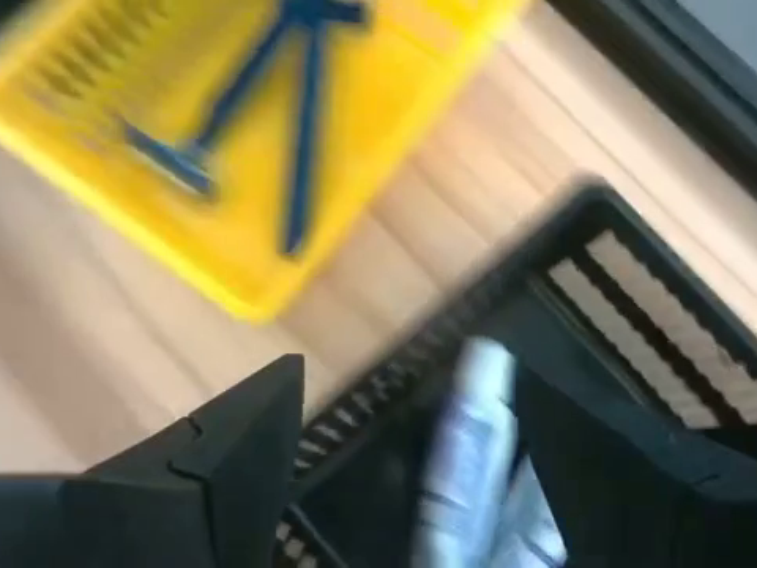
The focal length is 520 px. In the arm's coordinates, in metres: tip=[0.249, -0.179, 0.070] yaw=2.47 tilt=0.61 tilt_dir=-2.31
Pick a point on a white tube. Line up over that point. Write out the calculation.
White tube: pixel (472, 426)
Where the gripper would land: (397, 388)
Gap right in the image ≈ 0.022 m
Gap up in the image ≈ -0.012 m
Image right, in the arm's axes = (cos(yaw), sin(yaw)) = (cos(2.47), sin(2.47)) = (-0.783, 0.622)
Image up, in the arm's axes = (-sin(yaw), cos(yaw)) = (-0.622, -0.783)
Move = gap right · image right + gap up · image up = 0.022 · (-0.783, 0.622) + (-0.012) · (-0.622, -0.783) = (-0.010, 0.023) m
New position = tip + move = (0.249, -0.179) + (-0.010, 0.023) = (0.239, -0.156) m
Distance to move = √((-0.010)² + 0.023²) = 0.025 m
Lined up before moving (within 0.02 m)? 0.025 ≥ 0.02, so no
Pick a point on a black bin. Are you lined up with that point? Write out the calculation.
Black bin: pixel (661, 316)
Where the gripper would land: (397, 388)
Gap right in the image ≈ 0.084 m
Gap up in the image ≈ 0.022 m
Image right, in the arm's axes = (cos(yaw), sin(yaw)) = (cos(2.47), sin(2.47)) = (-0.783, 0.622)
Image up, in the arm's axes = (-sin(yaw), cos(yaw)) = (-0.622, -0.783)
Move = gap right · image right + gap up · image up = 0.084 · (-0.783, 0.622) + 0.022 · (-0.622, -0.783) = (-0.079, 0.035) m
New position = tip + move = (0.249, -0.179) + (-0.079, 0.035) = (0.170, -0.144) m
Distance to move = √((-0.079)² + 0.035²) = 0.086 m
Lined up (within 0.02 m)? 0.086 ≥ 0.02, so no
